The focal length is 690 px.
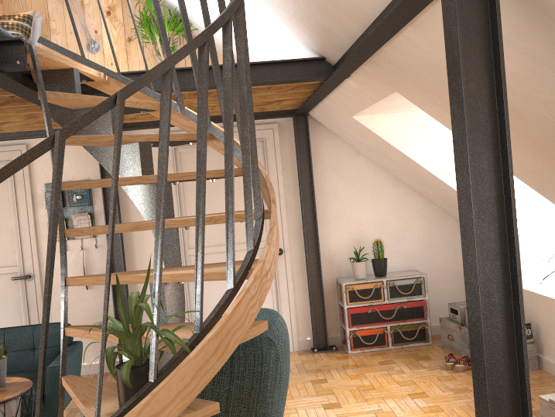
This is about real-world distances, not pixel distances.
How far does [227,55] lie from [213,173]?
0.82m

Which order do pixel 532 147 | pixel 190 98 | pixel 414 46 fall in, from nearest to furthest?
pixel 414 46 < pixel 532 147 < pixel 190 98

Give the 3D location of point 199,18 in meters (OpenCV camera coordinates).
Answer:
(-0.67, -1.62, 5.89)

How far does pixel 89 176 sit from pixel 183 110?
116 inches

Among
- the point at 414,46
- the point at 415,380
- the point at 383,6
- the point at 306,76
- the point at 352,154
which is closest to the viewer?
the point at 383,6

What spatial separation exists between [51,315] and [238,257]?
191 cm

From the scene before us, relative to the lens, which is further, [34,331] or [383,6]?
[34,331]

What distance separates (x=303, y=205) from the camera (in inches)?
267

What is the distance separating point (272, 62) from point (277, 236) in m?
1.71

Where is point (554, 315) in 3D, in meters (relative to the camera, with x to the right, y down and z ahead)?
(2.15, 0.83, 5.30)

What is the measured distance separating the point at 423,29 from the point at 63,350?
2.23 meters

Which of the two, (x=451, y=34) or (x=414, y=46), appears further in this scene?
(x=414, y=46)

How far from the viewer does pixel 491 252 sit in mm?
2169

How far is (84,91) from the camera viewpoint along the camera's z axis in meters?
4.45

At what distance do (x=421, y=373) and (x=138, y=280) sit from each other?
11.1 feet

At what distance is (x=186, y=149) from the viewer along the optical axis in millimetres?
6795

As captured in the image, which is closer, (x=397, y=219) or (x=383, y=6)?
(x=383, y=6)

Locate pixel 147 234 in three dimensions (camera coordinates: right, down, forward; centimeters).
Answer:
(-129, 26, 680)

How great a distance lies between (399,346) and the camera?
21.8 feet

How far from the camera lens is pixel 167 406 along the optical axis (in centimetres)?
242

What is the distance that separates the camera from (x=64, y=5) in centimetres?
665

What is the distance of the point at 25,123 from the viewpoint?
5801mm

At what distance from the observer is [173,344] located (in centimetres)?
253
